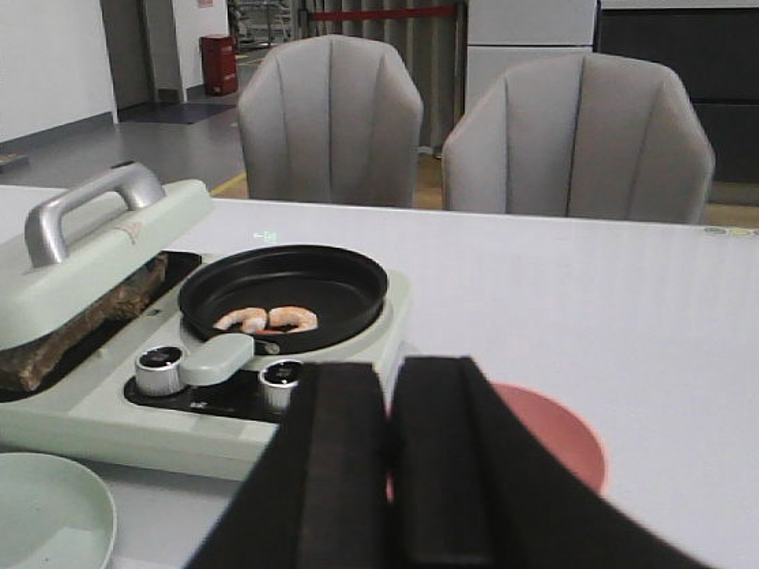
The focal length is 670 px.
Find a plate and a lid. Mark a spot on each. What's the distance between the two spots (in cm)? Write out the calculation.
Plate: pixel (562, 432), depth: about 41.8 cm
Lid: pixel (8, 297), depth: about 40.5 cm
Gap across the image: about 34.6 cm
Depth gap = 41.8 - 40.5 = 1.3 cm
Distance = sqrt(gap across the image^2 + depth gap^2) = sqrt(34.6^2 + 1.3^2) = 34.6 cm
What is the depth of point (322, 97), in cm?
183.9
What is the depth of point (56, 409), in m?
0.42
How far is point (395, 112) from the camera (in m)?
1.74
